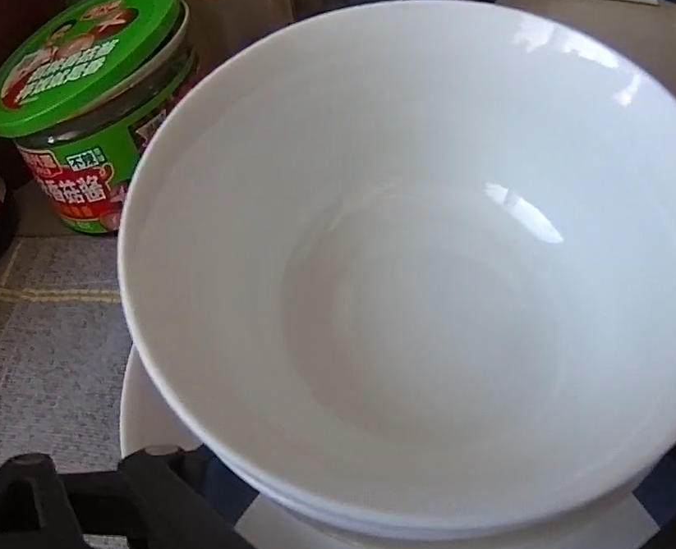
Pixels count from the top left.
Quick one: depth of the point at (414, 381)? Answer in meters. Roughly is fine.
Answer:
0.13 m
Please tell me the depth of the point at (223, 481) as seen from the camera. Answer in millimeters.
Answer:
107 mm
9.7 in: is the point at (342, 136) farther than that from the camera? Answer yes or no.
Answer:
no
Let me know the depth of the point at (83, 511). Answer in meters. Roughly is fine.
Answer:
0.09 m
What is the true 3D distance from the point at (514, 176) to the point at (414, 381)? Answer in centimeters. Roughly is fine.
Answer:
5 cm
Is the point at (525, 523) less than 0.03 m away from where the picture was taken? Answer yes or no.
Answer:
no
